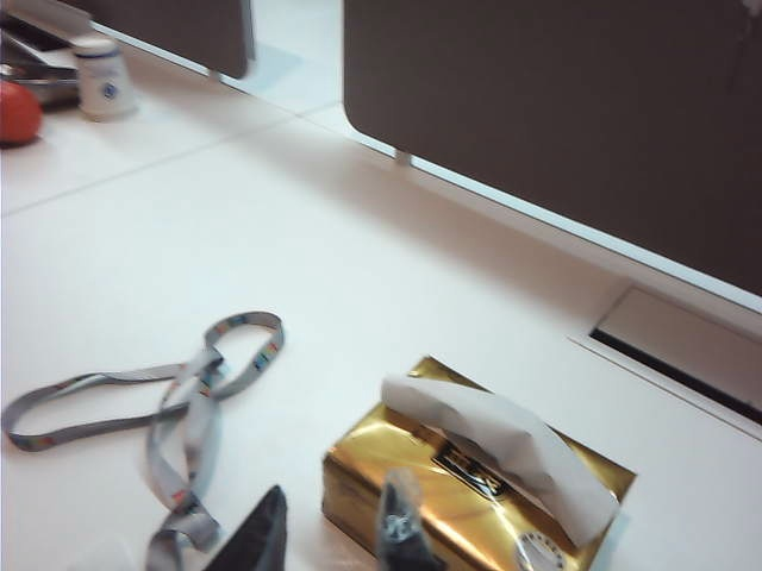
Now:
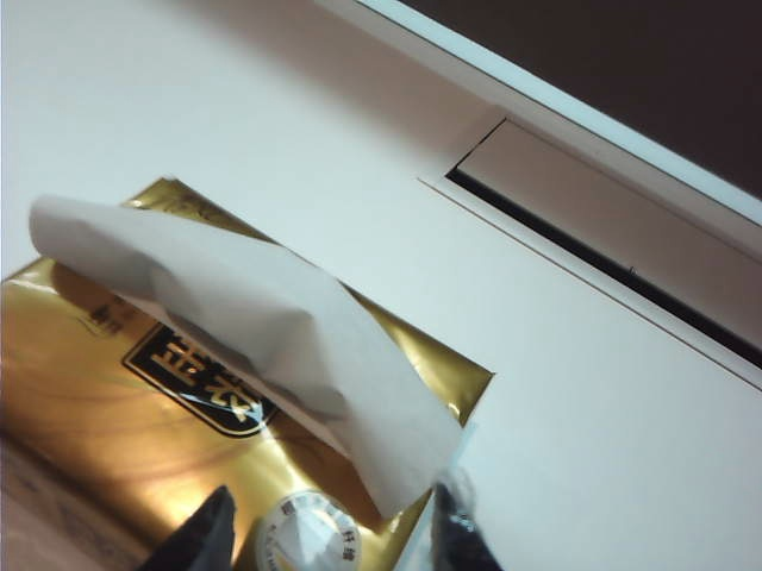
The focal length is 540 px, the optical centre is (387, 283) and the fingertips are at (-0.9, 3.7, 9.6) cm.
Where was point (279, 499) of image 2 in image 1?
[519, 534]
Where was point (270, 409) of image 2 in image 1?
[507, 487]
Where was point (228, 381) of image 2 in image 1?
[483, 470]
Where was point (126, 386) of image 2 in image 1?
[434, 471]
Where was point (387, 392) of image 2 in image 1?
[573, 476]
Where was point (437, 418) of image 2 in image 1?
[603, 492]
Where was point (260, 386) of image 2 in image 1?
[499, 474]
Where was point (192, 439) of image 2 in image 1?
[470, 500]
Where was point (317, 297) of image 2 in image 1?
[531, 425]
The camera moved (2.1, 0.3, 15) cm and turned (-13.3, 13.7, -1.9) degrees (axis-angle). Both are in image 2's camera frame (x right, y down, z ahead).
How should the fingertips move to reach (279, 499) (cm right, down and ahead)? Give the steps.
In image 1: (519, 534)
Lens distortion: small
With the camera's turn undone = (519, 534) rotated by (13.3, -13.7, 1.9) degrees = (377, 391)
Parallax in y = 391 − 499 = -108 px
Pixels from centre = 391 − 283 = 108 px
Depth = (focal length × move down − pixels from centre × move ahead) / parallax = (540 × 0.3 − 108 × 15) / (-108) = (162 − 1620) / (-108) = -1458 / (-108) = 13.5 cm
Right of the camera = (x − centre x) × depth / focal length = (279 − 387) × 13.5 / 540 = -2.7 cm
Down from the camera = (y − centre y) × depth / focal length = (499 − 283) × 13.5 / 540 = 5.4 cm
Offset = (right, down, depth) − fingertips = (-2.7, 5.4, 13.5) − (-0.9, 3.7, 9.6) = (-1.8, 1.7, 3.9) cm
If I closed now, would that point be between the fingertips? no
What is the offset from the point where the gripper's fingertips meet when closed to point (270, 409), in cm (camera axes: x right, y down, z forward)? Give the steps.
In image 1: (507, 487)
Lens distortion: small
With the camera's turn undone = (507, 487) rotated by (13.3, -13.7, 1.9) degrees = (368, 351)
Parallax in x = 368 − 270 = 98 px
Pixels from centre = 368 − 387 = -19 px
Depth = (focal length × move right − pixels from centre × move ahead) / parallax = (540 × 2.1 − (-19) × 15) / 98 = (1134 − (-285)) / 98 = 1419 / 98 = 14.5 cm
Right of the camera = (x − centre x) × depth / focal length = (270 − 387) × 14.5 / 540 = -3.1 cm
Down from the camera = (y − centre y) × depth / focal length = (409 − 283) × 14.5 / 540 = 3.4 cm
Offset = (right, down, depth) − fingertips = (-3.1, 3.4, 14.5) − (-0.9, 3.7, 9.6) = (-2.2, -0.3, 4.9) cm
If I closed now, would that point be between the fingertips? no
